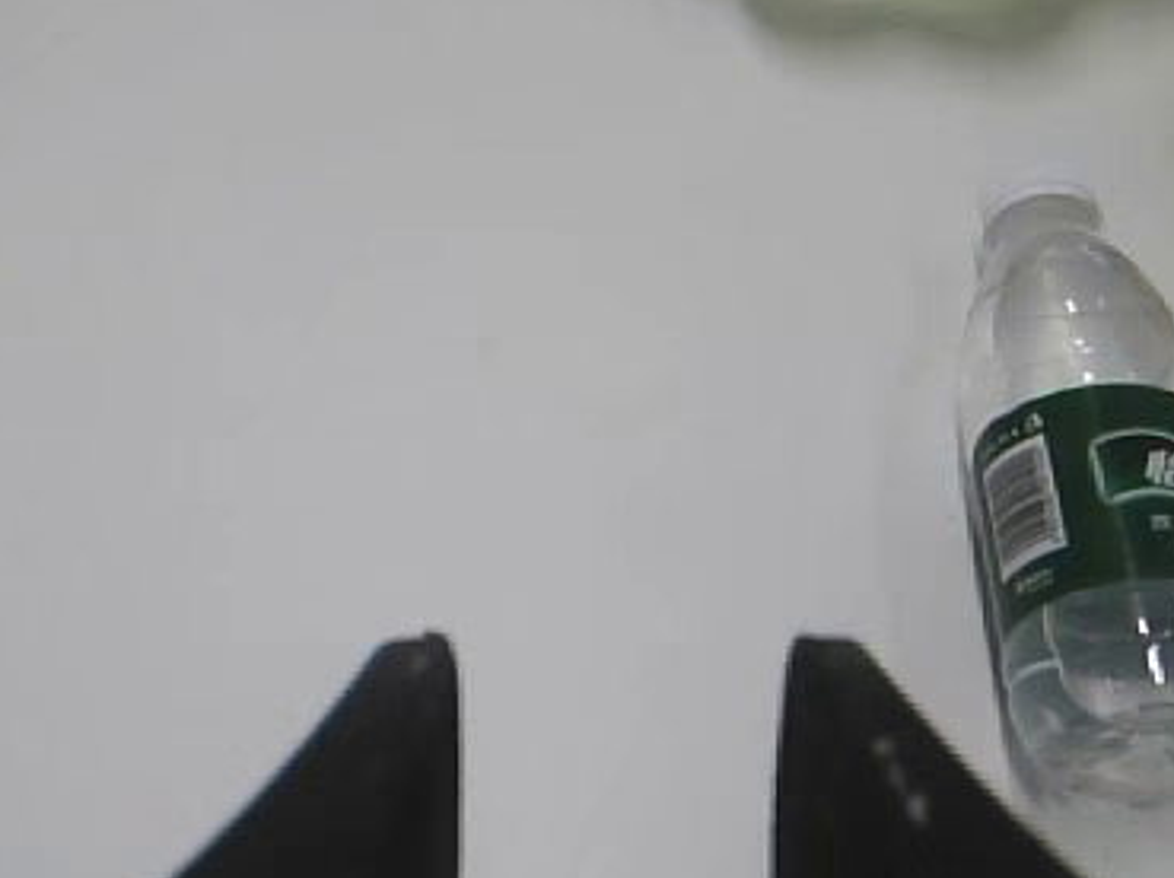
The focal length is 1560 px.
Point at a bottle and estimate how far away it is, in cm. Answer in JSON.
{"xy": [1140, 666], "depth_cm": 33.7}
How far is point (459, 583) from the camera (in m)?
0.408
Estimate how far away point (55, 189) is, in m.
0.509
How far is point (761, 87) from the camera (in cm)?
53.2
